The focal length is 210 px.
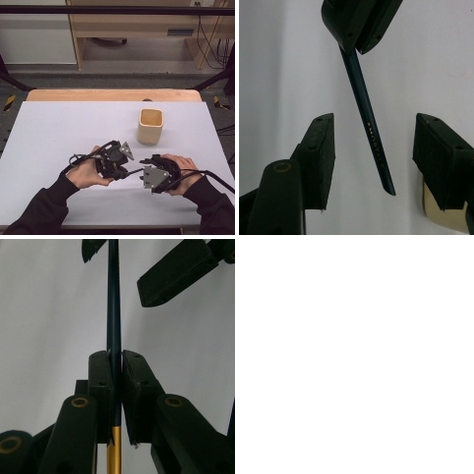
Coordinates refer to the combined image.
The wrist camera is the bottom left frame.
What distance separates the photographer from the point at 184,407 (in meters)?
0.071

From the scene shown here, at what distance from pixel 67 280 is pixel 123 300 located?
0.193 ft

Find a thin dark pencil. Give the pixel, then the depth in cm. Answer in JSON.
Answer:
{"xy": [113, 312], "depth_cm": 9.4}

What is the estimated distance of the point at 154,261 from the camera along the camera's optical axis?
21.9 cm

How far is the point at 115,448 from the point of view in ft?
0.286

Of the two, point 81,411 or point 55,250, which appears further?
point 55,250

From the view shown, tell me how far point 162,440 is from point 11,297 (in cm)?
18.8

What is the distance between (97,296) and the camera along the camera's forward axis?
0.205 metres

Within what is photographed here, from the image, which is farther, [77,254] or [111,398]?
[77,254]

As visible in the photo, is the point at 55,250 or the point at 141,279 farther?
the point at 55,250

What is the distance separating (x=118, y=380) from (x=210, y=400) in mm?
140

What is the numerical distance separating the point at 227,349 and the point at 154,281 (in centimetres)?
12.7

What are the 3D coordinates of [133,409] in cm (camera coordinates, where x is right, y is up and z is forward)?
(0.6, -2.0, 7.9)

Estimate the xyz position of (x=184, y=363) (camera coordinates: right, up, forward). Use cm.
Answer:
(6.1, -0.7, 20.5)

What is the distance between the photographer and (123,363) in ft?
0.314

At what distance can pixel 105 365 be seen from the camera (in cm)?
8.8

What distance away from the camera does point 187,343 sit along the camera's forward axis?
0.208 metres

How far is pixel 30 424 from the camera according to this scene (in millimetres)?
177
